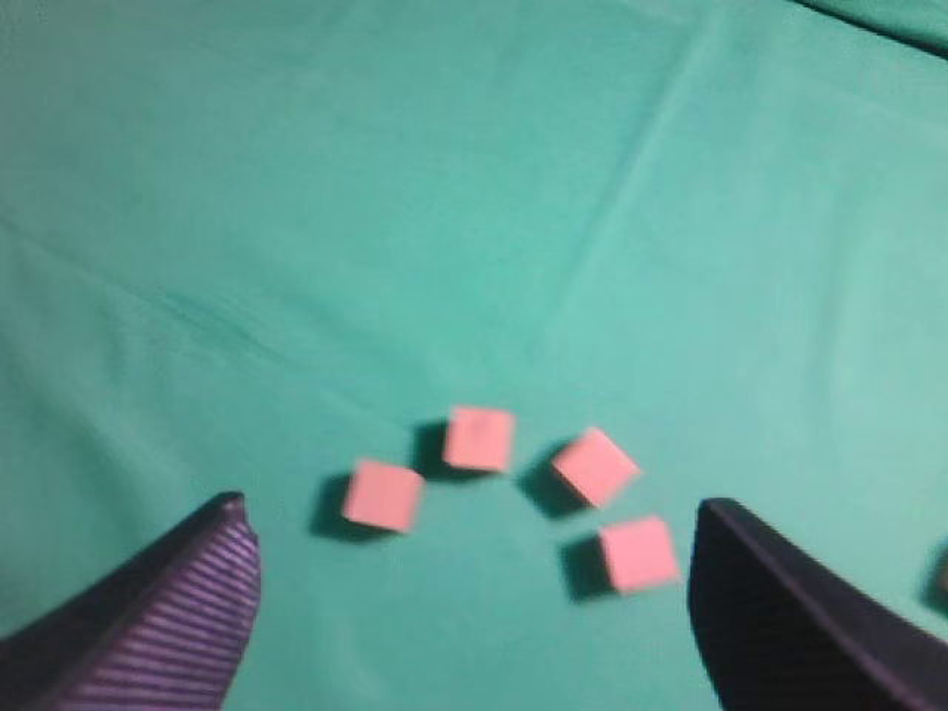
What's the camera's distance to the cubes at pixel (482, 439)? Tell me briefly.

About 14.6 in from the camera.

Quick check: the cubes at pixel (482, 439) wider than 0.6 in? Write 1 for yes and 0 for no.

1

